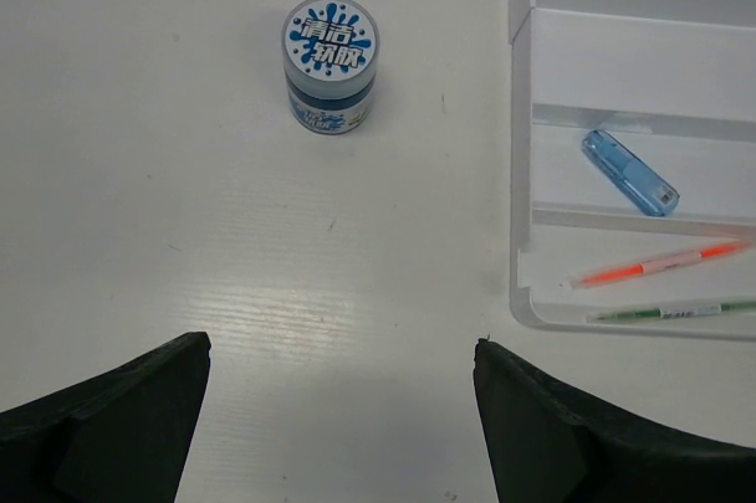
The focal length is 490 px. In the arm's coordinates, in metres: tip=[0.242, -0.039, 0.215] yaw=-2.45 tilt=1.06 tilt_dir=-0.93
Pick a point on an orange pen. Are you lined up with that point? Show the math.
Orange pen: at (685, 257)
Where the gripper would land if it went straight down: (328, 365)
Error right in the picture ≈ 0.271 m
Error up in the picture ≈ 0.083 m
Picture right, in the arm's axes = (cos(yaw), sin(yaw)) = (cos(-2.45), sin(-2.45)) = (-0.770, -0.638)
Picture up, in the arm's axes = (-sin(yaw), cos(yaw)) = (0.638, -0.770)
Move = error right × picture right + error up × picture up = 0.271 × (-0.770, -0.638) + 0.083 × (0.638, -0.770) = (-0.156, -0.237) m
New position = tip + move = (0.242, -0.039) + (-0.156, -0.237) = (0.086, -0.276) m
Distance to move = √((-0.156)² + (-0.237)²) = 0.284 m
Lined up (within 0.02 m)? 0.284 ≥ 0.02, so no
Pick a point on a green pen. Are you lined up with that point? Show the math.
Green pen: at (699, 307)
Where the gripper would land if it went straight down: (328, 365)
Error right in the picture ≈ 0.280 m
Error up in the picture ≈ 0.045 m
Picture right, in the arm's axes = (cos(yaw), sin(yaw)) = (cos(-2.45), sin(-2.45)) = (-0.770, -0.638)
Picture up, in the arm's axes = (-sin(yaw), cos(yaw)) = (0.638, -0.770)
Move = error right × picture right + error up × picture up = 0.280 × (-0.770, -0.638) + 0.045 × (0.638, -0.770) = (-0.187, -0.213) m
New position = tip + move = (0.242, -0.039) + (-0.187, -0.213) = (0.055, -0.252) m
Distance to move = √((-0.187)² + (-0.213)²) = 0.283 m
Lined up (within 0.02 m)? 0.283 ≥ 0.02, so no
